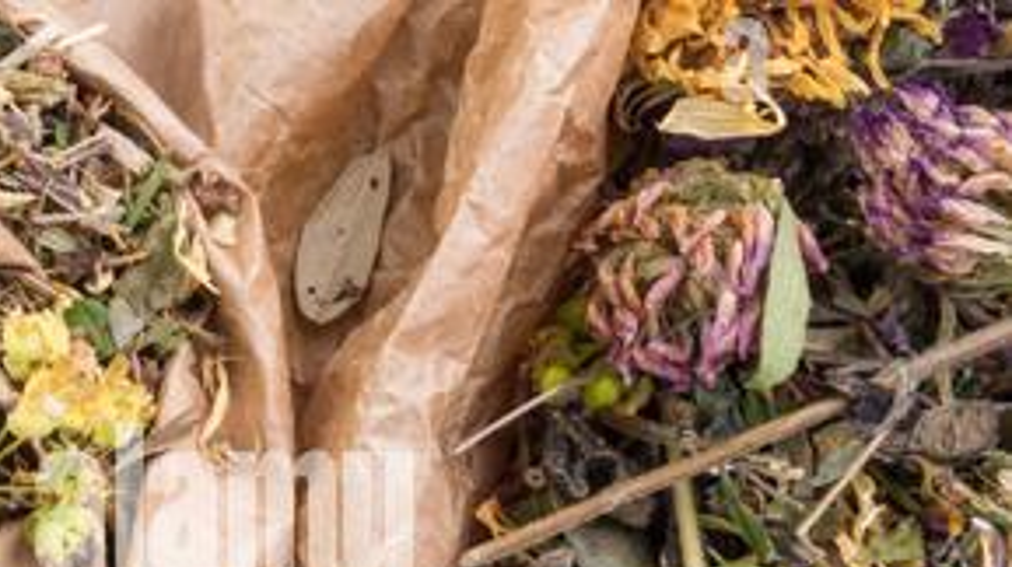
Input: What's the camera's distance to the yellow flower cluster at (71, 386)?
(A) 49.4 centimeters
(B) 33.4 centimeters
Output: (B) 33.4 centimeters
